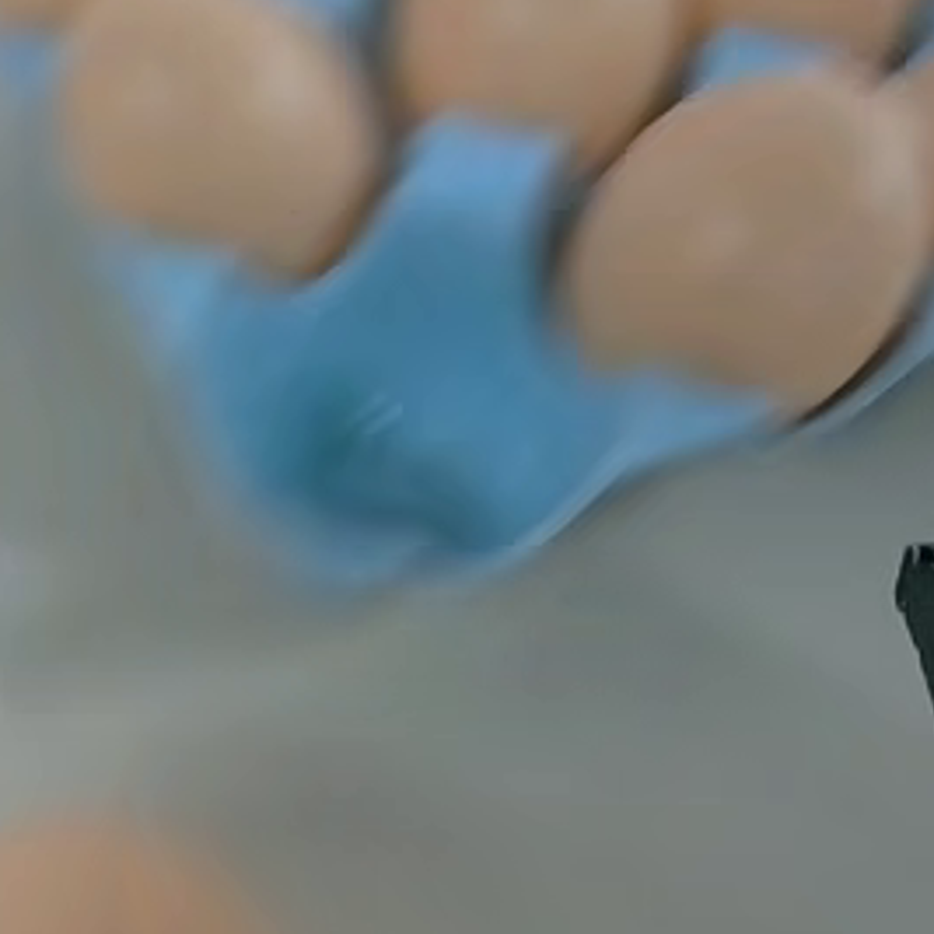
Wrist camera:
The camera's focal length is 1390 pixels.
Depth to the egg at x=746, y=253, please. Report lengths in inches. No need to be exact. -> Looks like 6 inches.
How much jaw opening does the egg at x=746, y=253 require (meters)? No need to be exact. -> I'd say 0.04 meters.
